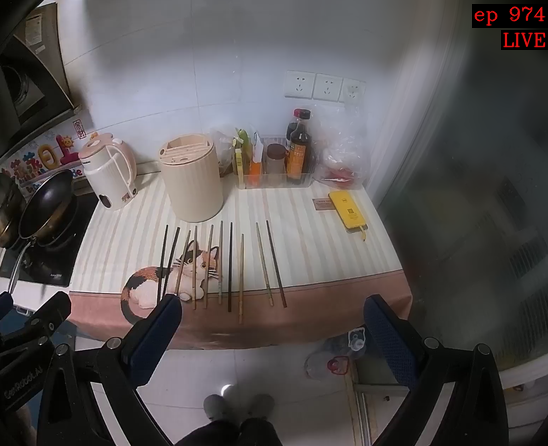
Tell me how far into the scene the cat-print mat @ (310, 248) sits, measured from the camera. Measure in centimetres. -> 55.9
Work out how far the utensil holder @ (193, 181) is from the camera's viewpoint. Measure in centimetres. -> 47.4
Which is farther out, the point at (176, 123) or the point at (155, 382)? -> point at (155, 382)
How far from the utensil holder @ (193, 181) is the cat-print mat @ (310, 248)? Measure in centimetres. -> 33.5
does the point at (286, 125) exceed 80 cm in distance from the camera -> no
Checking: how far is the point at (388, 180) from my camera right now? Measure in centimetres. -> 70.2
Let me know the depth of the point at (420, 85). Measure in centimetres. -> 41.2
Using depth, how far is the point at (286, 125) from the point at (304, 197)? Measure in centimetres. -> 25.0
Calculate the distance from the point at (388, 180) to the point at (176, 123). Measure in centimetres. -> 75.2
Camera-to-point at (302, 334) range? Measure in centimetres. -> 49.0
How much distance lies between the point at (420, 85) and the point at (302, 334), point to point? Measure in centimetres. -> 75.1
